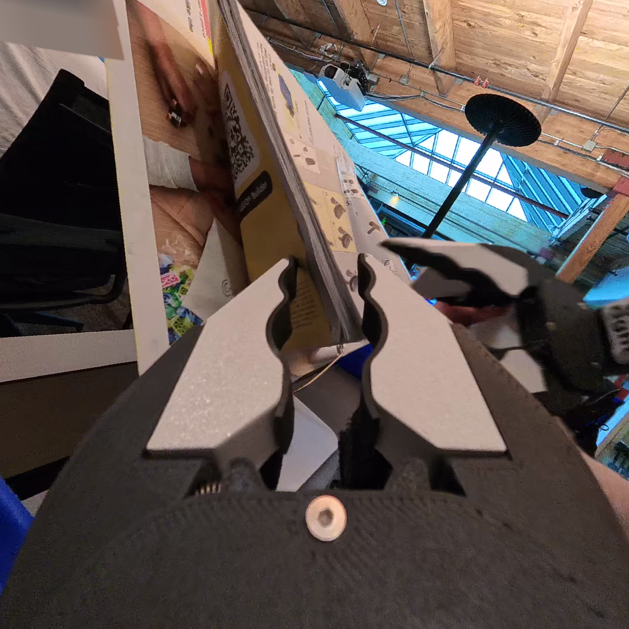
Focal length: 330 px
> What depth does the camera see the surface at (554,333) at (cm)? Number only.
20
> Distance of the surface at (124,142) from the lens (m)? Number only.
0.14
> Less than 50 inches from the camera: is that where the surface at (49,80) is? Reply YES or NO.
YES
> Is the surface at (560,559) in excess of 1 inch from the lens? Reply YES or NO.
YES
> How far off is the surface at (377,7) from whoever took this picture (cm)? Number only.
366
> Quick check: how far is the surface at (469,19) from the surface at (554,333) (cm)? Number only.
445
